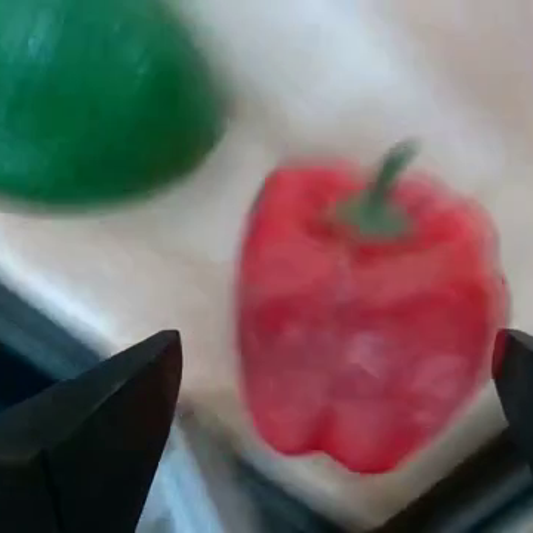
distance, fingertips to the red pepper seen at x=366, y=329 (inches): 0.3
